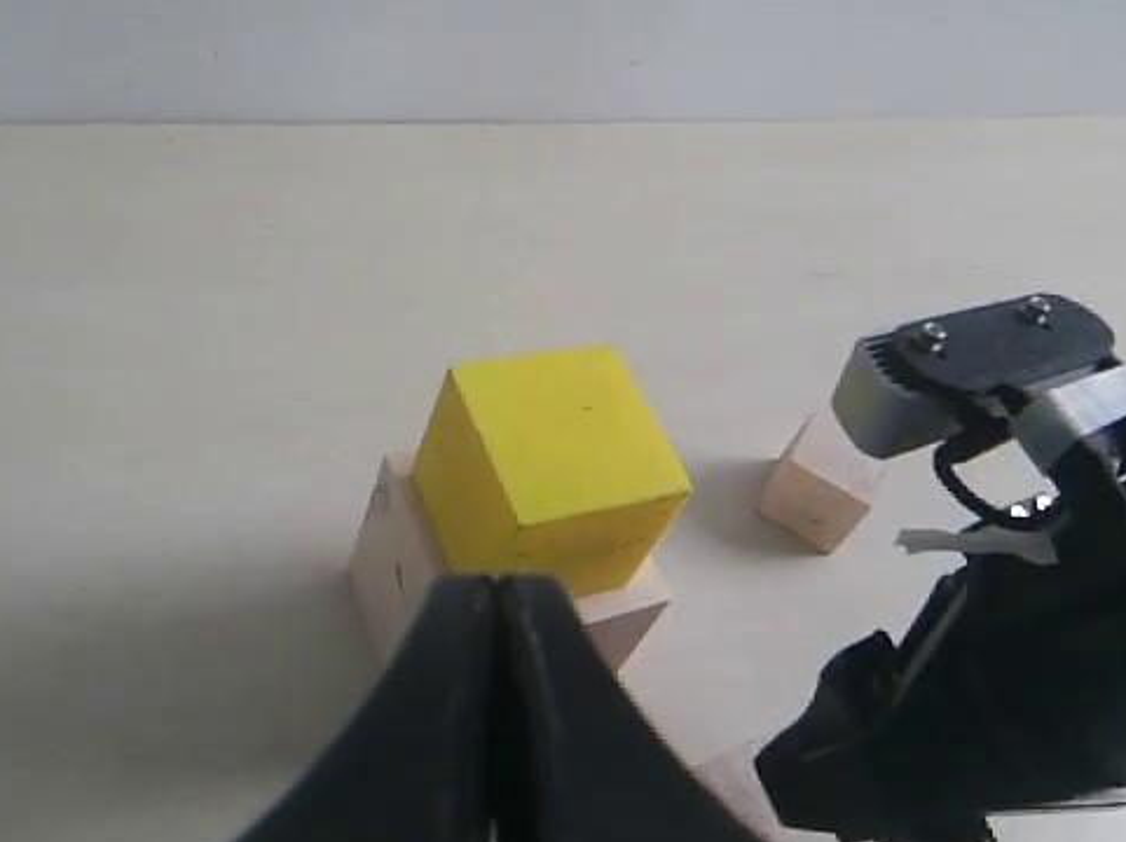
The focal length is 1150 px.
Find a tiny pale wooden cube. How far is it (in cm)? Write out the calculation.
Pixel: (822, 482)
Edge pixels: (782, 455), (866, 511)
Apparent span = √((866 - 782)² + (511 - 455)²) = 101 px
Real span ≈ 4.3 cm
Distance = focal length × real span / apparent span = 1150 × 4.3 / 101 = 49.0 cm
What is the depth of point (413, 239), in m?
0.599
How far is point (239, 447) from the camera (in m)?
0.485
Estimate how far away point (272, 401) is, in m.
0.506
